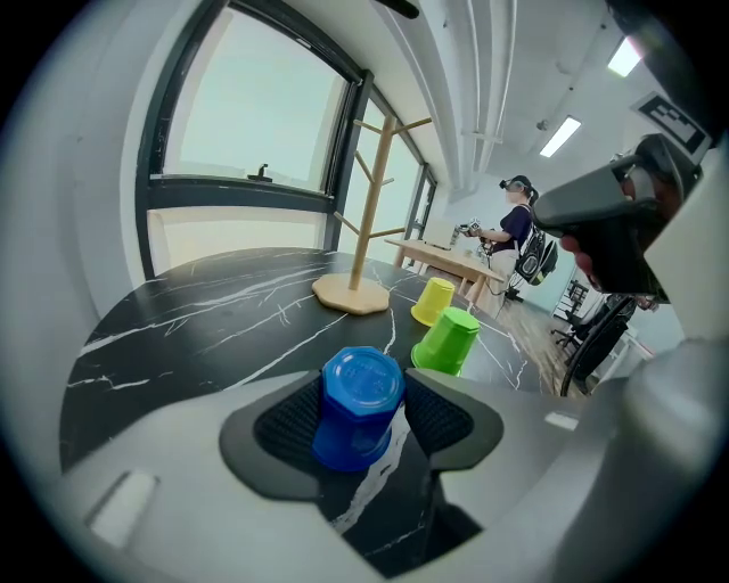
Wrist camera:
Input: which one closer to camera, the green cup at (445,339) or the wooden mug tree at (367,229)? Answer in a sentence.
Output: In the comparison between the green cup at (445,339) and the wooden mug tree at (367,229), the closer to the camera is the green cup.
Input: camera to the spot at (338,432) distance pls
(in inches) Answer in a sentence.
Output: In camera coordinates, the spot at (338,432) has a depth of 3.7 inches.
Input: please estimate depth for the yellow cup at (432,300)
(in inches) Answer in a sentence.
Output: The yellow cup at (432,300) has a depth from the camera of 11.7 inches.
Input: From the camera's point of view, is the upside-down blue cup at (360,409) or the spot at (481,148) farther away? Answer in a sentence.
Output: Between the upside-down blue cup at (360,409) and the spot at (481,148), the one that lies farther from the camera is the spot at (481,148).
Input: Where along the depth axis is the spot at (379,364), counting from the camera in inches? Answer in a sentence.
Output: The spot at (379,364) appears at a camera distance of 4.2 inches.
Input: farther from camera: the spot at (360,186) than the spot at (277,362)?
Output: yes
